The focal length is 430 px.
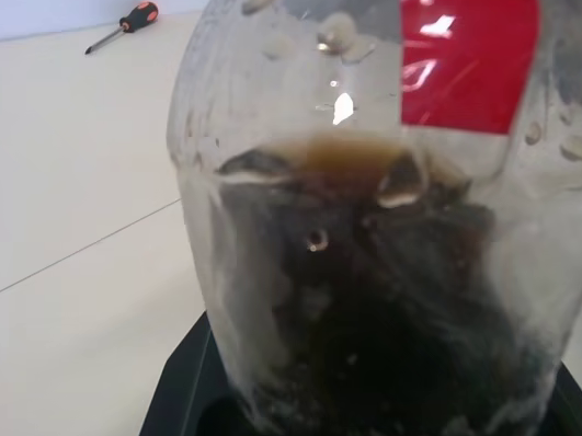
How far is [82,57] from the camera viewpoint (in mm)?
535

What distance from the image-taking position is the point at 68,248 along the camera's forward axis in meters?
0.27

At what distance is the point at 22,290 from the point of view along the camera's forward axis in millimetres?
239

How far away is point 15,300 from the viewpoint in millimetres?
233

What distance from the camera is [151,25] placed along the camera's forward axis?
0.66m
